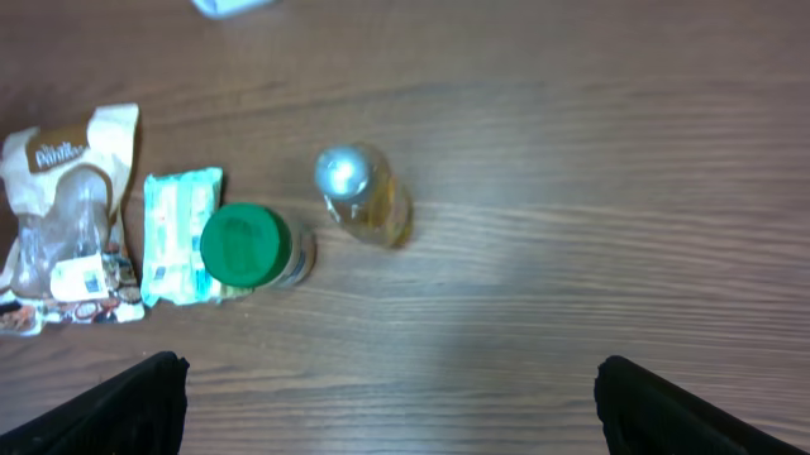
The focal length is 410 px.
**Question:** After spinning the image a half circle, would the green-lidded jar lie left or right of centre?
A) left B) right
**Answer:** B

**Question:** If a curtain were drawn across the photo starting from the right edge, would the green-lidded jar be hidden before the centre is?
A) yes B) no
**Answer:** B

